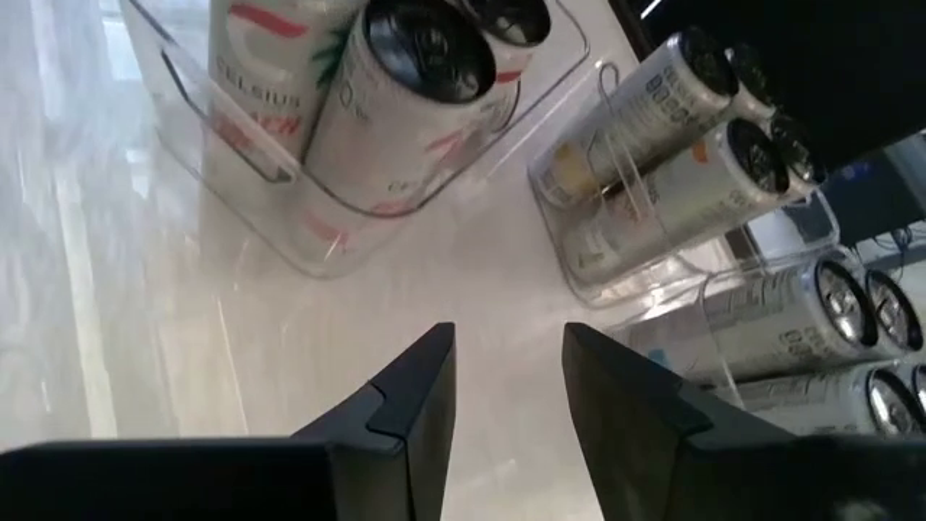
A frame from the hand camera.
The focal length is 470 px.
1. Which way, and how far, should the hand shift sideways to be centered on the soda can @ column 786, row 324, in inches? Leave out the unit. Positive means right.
6.7
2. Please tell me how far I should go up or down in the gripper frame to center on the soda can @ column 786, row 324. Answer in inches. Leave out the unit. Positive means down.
2.8
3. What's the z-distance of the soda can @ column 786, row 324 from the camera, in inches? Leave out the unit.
10.5
